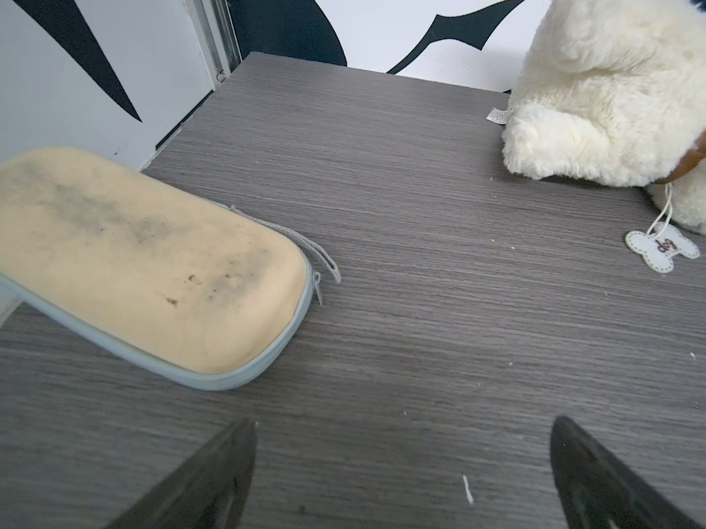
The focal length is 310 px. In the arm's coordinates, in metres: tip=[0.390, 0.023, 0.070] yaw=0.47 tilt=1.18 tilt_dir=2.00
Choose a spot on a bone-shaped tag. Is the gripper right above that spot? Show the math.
Bone-shaped tag: pixel (671, 244)
Where the gripper would land: (383, 467)
Offset right in the picture ≈ 0.216 m
Offset up in the picture ≈ 0.137 m
Picture right, in the arm's axes = (cos(yaw), sin(yaw)) = (cos(0.47), sin(0.47)) = (0.892, 0.453)
Picture up, in the arm's axes = (-sin(yaw), cos(yaw)) = (-0.453, 0.892)
Move = offset right × picture right + offset up × picture up = 0.216 × (0.892, 0.453) + 0.137 × (-0.453, 0.892) = (0.131, 0.220) m
Goal = tip + move = (0.390, 0.023) + (0.131, 0.220) = (0.521, 0.243) m
Length of the move = √(0.131² + 0.220²) = 0.256 m
Lined up (within 0.02 m)? 0.256 ≥ 0.02, so no
